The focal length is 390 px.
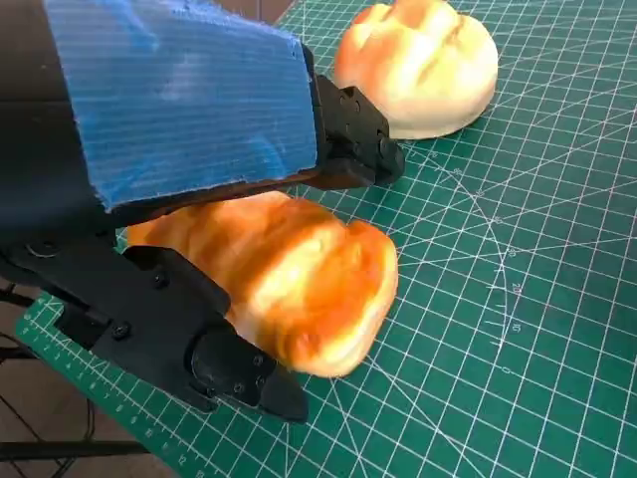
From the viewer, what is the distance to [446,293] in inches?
6.09

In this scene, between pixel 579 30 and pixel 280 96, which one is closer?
pixel 280 96

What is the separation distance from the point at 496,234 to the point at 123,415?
17.3 cm

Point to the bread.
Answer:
[299,278]

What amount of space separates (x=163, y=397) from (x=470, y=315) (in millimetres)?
128

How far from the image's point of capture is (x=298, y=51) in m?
0.079

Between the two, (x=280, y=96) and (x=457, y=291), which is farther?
(x=457, y=291)

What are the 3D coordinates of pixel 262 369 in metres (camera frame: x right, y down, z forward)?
(-0.014, 0.032, 0.096)

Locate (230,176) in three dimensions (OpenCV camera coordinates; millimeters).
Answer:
(-16, -12, 71)

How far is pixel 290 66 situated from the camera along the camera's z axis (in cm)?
7.7

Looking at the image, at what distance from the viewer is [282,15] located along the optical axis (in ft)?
0.975

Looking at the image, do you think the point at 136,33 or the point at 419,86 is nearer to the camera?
the point at 136,33

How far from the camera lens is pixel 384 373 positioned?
14.5 centimetres

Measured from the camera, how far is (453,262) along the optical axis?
16.1 centimetres

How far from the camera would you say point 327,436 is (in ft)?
0.455

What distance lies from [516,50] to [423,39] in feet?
0.269

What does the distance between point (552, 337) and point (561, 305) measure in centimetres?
1.3

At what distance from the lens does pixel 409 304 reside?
156 mm
